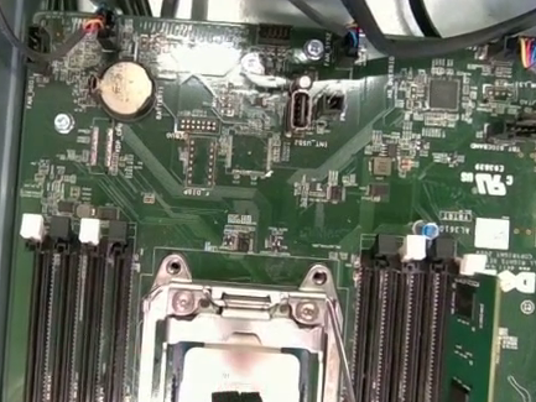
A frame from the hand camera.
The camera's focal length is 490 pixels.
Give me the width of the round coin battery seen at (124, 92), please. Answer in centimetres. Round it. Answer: 2 cm.
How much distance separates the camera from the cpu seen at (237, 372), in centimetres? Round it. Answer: 18 cm.
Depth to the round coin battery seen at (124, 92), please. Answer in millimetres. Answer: 183 mm.
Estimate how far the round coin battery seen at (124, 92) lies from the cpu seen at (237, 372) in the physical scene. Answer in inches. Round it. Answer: 4 in.
